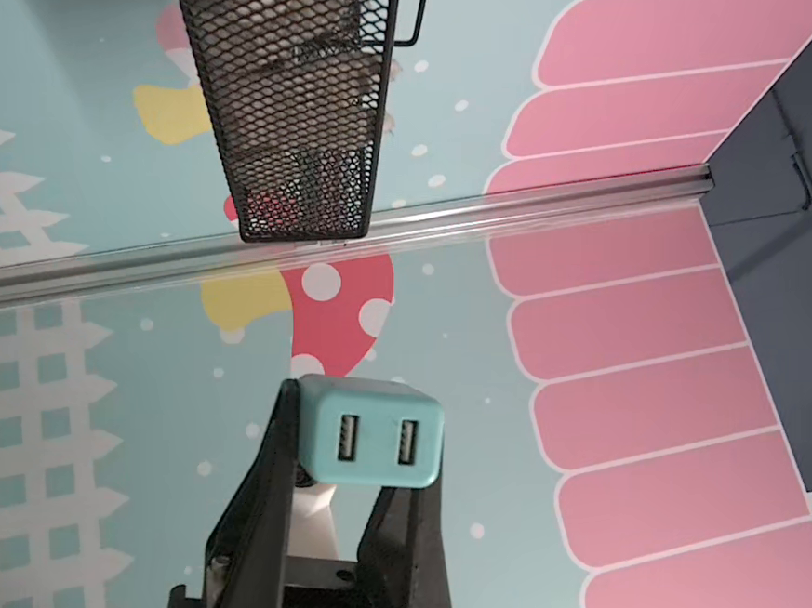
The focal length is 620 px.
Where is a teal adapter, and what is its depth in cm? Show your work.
Pixel: (368, 423)
Edge pixels: (299, 427), (442, 436)
Apparent size = sqrt((442 - 299)**2 + (436 - 427)**2) = 143 px
Physical size ~ 4.3 cm
Depth = focal length * physical size / apparent size = 620 * 4.3 / 143 = 18.6 cm
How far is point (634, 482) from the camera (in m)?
0.726
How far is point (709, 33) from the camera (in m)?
0.602
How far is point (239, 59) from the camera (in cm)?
26.8
